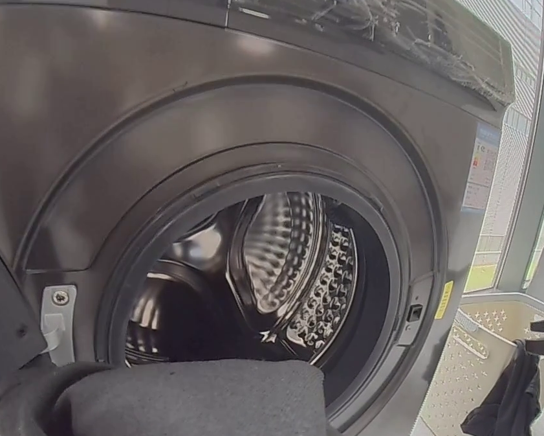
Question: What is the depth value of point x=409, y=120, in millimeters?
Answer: About 306 millimeters from the camera.

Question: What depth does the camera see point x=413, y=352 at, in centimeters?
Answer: I'd estimate 41.2 centimeters.

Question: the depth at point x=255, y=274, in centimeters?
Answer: I'd estimate 62.3 centimeters.

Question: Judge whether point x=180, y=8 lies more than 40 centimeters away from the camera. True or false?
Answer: false

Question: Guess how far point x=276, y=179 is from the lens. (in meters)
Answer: That's 0.264 meters.

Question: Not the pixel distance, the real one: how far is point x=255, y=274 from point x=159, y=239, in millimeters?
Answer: My estimate is 400 millimeters.

